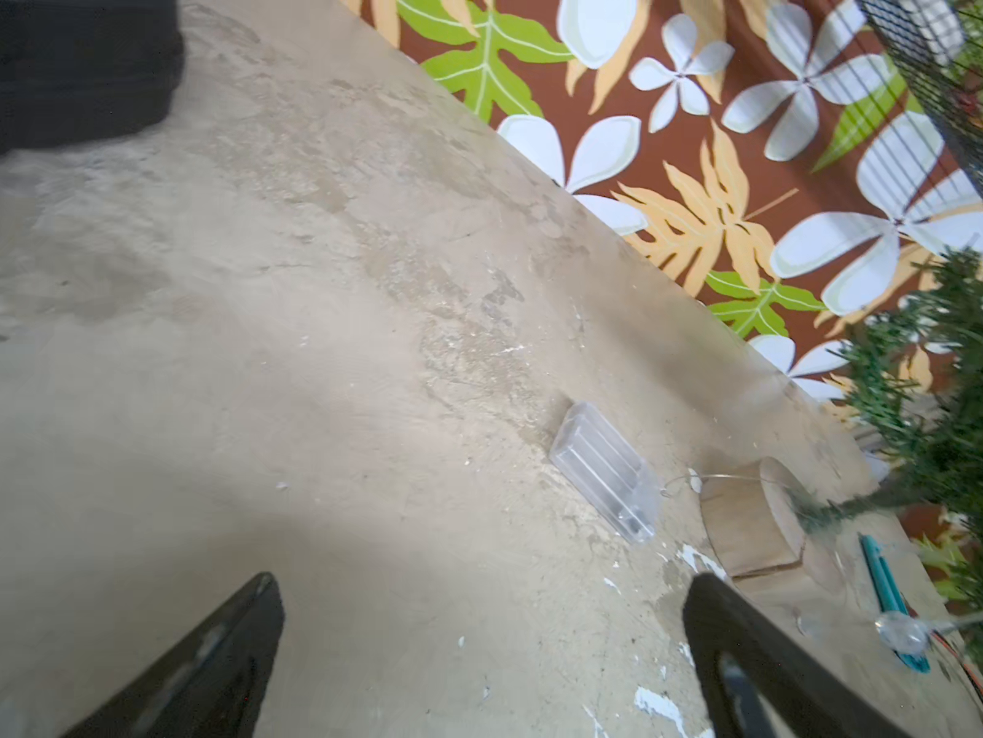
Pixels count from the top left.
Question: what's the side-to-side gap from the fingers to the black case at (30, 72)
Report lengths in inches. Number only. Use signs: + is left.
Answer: 6

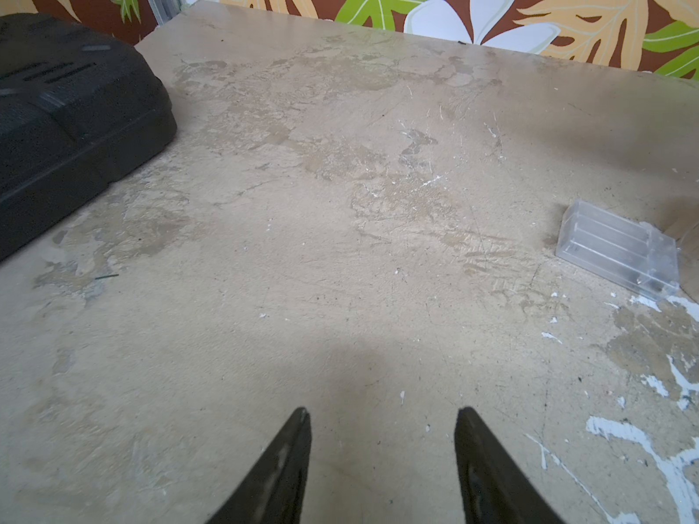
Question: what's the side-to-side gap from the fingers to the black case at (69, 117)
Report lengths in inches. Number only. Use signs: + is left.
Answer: 8

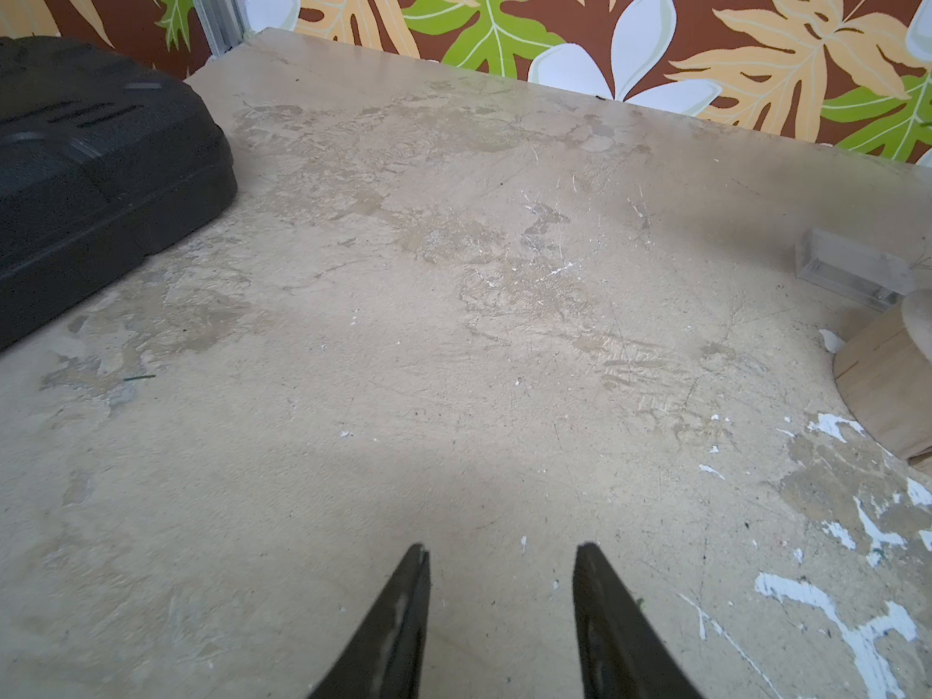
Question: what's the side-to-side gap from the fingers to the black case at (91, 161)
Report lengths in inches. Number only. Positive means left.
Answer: 8

